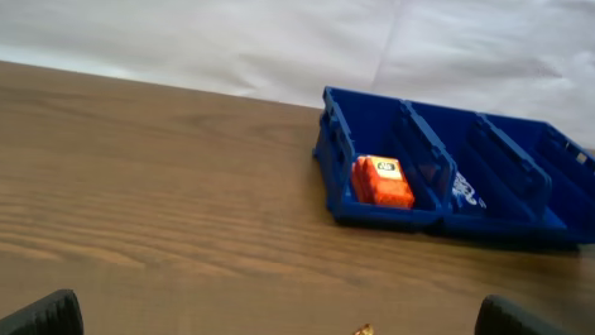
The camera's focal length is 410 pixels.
| the tray at pixel (507,224) distance to camera | 0.410 m |
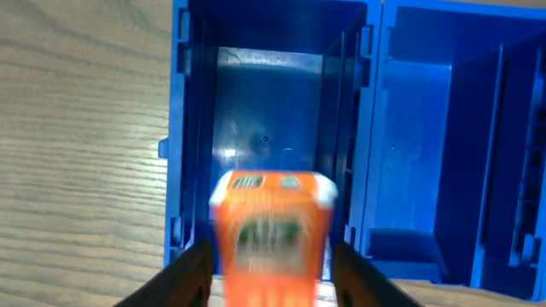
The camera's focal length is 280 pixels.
| the spot at (409,17) distance to camera | 0.141 m |
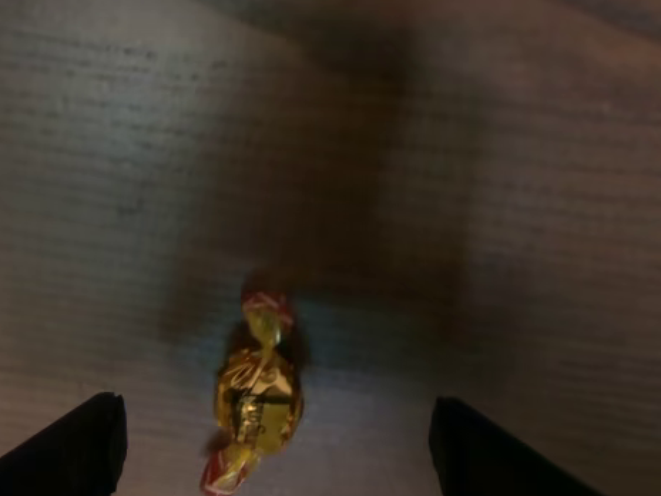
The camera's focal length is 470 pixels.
| the gold candy at pixel (255,392) distance to camera | 0.104 m |
